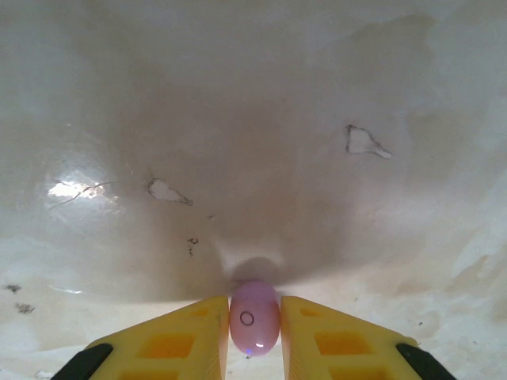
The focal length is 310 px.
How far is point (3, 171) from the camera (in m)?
0.069
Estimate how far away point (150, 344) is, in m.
0.068
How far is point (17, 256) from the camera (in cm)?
8.0
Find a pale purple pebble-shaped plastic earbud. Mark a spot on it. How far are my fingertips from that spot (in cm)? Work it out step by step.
Where the fingertips would meet: pixel (255, 311), depth ≈ 9.3 cm
Pale purple pebble-shaped plastic earbud: pixel (254, 313), depth ≈ 8.9 cm
Forward = object depth − fingertip depth = 8.9 − 9.3 = -0.4 cm
Right of the fingertips ≈ 0.0 cm
Down from the fingertips ≈ -0.1 cm
Straight-line distance = √(forward² + right² + down²) = √((-0.4)² + 0.0² + (-0.1)²) = 0.4 cm
